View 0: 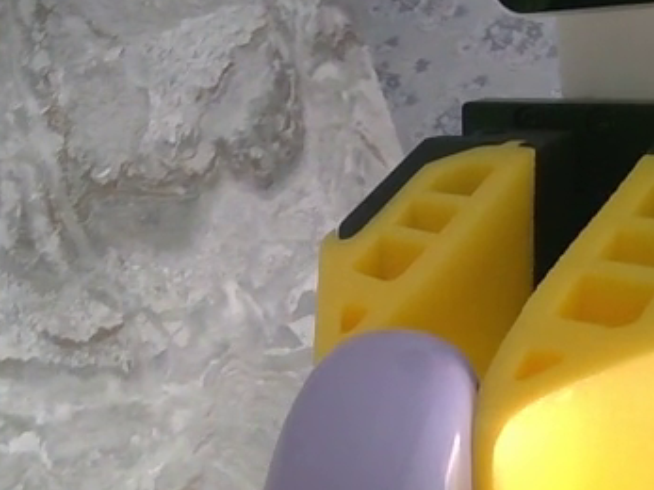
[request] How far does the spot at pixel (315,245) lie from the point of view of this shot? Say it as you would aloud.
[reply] Four hundred sixty millimetres.
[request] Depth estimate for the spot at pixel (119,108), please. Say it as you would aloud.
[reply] Three hundred thirty-two millimetres.
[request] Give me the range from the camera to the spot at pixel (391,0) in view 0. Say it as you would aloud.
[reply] Six hundred thirty-nine millimetres.
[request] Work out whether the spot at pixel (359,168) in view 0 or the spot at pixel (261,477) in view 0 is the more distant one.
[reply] The spot at pixel (359,168) in view 0.
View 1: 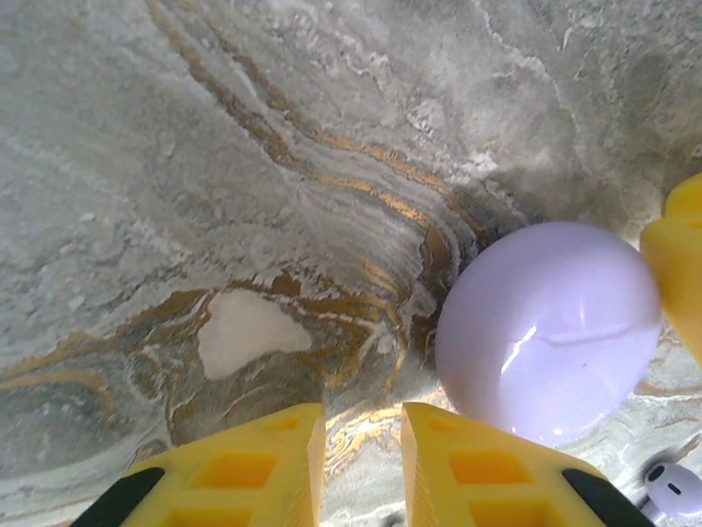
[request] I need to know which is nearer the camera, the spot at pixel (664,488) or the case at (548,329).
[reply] The case at (548,329).
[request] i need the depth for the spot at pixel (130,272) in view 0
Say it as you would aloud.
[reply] Three hundred sixteen millimetres.
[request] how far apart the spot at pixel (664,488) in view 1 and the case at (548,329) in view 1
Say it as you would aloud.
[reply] One hundred twelve millimetres.
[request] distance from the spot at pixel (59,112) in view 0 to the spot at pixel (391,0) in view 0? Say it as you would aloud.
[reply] Four hundred six millimetres.
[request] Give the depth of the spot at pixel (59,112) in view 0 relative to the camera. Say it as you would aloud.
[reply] Three hundred millimetres.
